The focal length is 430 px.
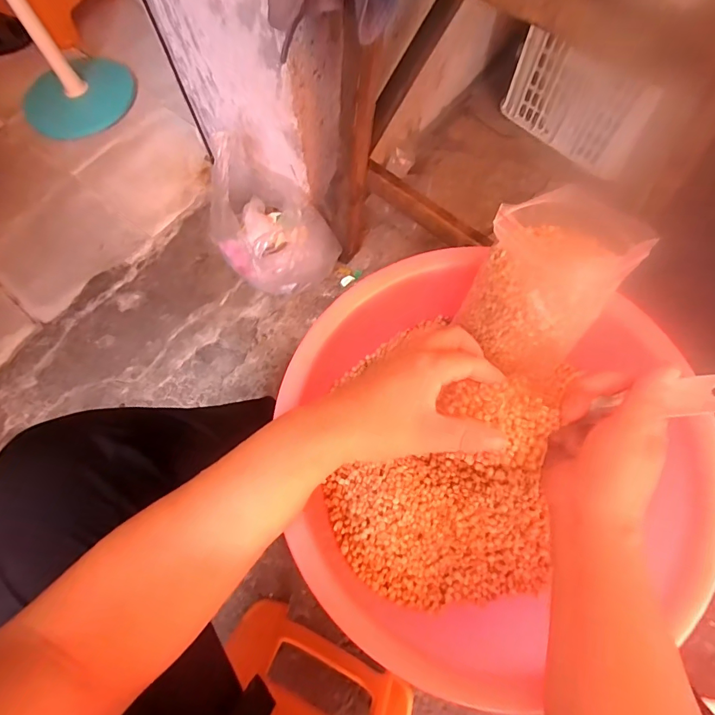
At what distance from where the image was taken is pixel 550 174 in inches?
42.36

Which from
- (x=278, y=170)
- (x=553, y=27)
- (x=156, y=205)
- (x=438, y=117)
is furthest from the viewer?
(x=438, y=117)

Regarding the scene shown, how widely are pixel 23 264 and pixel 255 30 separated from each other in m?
0.709

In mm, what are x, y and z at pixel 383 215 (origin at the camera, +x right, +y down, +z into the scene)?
(59, -326, 987)

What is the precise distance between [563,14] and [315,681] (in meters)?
0.901

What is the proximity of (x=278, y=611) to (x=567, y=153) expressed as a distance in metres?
1.199

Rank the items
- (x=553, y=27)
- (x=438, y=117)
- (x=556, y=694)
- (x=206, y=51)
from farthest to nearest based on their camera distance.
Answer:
(x=438, y=117) → (x=206, y=51) → (x=553, y=27) → (x=556, y=694)

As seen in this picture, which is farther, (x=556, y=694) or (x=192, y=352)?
(x=192, y=352)

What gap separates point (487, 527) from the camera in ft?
1.130

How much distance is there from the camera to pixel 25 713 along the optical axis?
0.657ft

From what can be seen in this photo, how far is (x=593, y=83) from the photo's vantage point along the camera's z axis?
0.958 meters

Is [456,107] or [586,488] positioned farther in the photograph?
[456,107]

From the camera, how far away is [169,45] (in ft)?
2.398

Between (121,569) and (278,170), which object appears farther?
(278,170)

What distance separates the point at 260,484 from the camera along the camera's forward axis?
26.3cm

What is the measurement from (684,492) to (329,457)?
25.4 cm

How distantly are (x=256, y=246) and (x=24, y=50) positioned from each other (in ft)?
3.126

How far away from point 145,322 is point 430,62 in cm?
81.9

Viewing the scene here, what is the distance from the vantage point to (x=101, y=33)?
118.6cm

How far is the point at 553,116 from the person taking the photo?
103.5 centimetres

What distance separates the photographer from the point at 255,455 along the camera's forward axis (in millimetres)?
276

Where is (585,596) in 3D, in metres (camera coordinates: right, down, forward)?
(0.133, 0.140, 0.251)

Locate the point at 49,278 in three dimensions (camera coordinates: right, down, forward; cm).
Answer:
(-64.1, -16.6, 89.5)
